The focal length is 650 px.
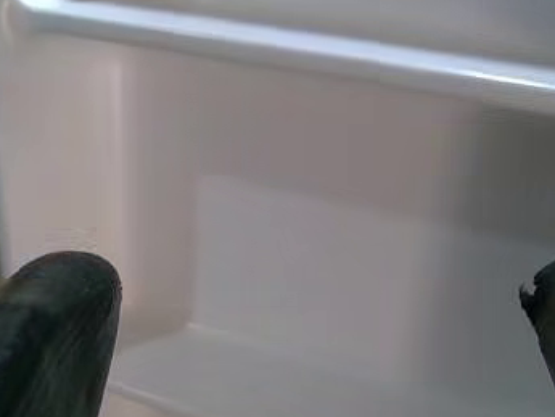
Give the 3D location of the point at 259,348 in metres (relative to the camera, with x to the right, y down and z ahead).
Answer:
(-0.010, 0.076, 0.343)

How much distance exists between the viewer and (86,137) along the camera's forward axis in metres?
0.301

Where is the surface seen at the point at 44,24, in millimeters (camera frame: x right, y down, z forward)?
(-91, -71, 252)

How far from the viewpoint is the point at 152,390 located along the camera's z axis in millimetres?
328

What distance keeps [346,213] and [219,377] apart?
0.116 metres

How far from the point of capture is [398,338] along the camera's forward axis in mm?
306

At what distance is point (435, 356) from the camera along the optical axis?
300mm

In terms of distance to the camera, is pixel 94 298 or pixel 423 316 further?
pixel 423 316

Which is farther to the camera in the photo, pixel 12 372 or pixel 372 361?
pixel 372 361

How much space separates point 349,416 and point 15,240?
182 millimetres

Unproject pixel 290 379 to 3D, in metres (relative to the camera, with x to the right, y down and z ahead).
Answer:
(0.007, 0.091, 0.336)

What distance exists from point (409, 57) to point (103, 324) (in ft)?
0.490

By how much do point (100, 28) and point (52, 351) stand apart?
0.199m

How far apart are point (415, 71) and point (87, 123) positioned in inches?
6.38

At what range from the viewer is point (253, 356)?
1.129 ft

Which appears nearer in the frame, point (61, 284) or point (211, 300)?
point (61, 284)

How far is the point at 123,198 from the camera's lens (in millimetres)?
328

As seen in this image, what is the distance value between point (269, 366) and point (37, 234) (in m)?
0.137

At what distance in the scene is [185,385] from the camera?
1.085 ft

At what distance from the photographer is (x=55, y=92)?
27.8cm

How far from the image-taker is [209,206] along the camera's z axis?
31.8 cm
